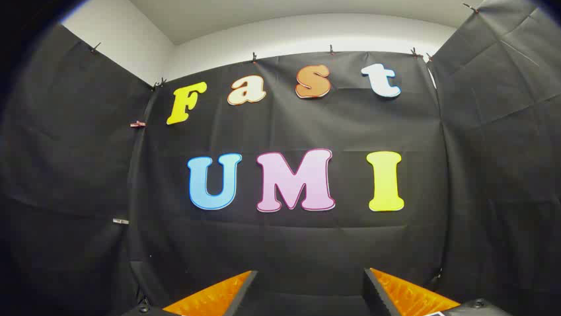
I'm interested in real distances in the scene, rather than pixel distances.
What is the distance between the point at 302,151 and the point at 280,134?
0.505 feet

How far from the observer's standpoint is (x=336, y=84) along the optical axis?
108.3 centimetres

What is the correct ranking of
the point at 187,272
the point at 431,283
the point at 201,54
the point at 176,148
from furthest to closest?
the point at 201,54
the point at 176,148
the point at 187,272
the point at 431,283

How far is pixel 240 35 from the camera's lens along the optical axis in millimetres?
1833

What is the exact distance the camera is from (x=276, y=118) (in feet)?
3.568

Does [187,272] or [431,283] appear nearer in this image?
[431,283]

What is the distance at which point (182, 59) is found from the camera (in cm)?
195.4

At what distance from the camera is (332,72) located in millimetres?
1133

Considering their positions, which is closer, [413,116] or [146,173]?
[413,116]

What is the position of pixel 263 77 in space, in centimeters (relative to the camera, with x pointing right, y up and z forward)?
(-11.5, 56.5, 124.6)

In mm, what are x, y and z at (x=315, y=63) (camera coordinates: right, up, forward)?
(190, 674, 1203)

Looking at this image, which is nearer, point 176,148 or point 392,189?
point 392,189

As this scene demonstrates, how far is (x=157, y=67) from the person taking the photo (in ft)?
6.257

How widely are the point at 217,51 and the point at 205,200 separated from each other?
1634mm

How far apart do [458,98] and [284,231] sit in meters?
1.072

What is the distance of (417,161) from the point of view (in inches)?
32.08

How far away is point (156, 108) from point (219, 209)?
3.487 feet

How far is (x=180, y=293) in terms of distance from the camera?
862 mm

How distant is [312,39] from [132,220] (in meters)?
1.972

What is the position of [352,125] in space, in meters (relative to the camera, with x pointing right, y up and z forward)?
(0.330, 0.182, 0.963)

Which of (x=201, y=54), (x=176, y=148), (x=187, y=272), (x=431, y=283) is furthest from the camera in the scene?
(x=201, y=54)

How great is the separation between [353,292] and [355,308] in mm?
95

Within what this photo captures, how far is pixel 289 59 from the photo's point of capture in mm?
1277
